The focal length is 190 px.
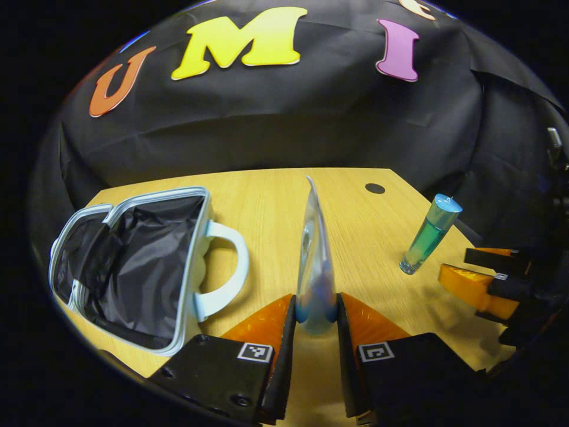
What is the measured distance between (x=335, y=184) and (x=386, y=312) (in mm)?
358

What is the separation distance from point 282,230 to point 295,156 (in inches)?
11.89

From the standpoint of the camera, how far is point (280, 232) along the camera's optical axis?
0.321 metres

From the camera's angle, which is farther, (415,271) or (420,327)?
(415,271)

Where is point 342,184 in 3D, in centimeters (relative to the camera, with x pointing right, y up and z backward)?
(14.5, 8.4, -46.2)

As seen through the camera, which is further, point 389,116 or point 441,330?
point 389,116

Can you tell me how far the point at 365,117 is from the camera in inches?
17.49

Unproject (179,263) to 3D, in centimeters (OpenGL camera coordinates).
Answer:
(-16.0, -8.2, -24.5)

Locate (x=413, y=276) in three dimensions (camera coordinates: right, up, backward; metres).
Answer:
(0.192, -0.110, -0.225)

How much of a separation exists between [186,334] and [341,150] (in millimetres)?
583

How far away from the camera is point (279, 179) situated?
1.578 feet

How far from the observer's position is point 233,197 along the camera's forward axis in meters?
0.419

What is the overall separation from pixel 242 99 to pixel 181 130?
19.3cm

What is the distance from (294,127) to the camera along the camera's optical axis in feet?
1.517

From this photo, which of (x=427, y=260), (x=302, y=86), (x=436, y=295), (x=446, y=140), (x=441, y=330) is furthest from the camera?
(x=446, y=140)

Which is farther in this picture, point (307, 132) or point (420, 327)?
point (307, 132)

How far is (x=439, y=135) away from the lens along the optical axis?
0.453 m

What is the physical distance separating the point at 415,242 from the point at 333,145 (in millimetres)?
405

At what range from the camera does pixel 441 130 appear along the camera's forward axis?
0.438 meters

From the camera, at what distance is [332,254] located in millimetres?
276

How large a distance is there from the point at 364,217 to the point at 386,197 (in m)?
0.122

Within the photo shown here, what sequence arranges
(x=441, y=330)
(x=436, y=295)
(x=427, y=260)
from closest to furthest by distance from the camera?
1. (x=441, y=330)
2. (x=436, y=295)
3. (x=427, y=260)

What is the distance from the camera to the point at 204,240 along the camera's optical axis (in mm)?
245
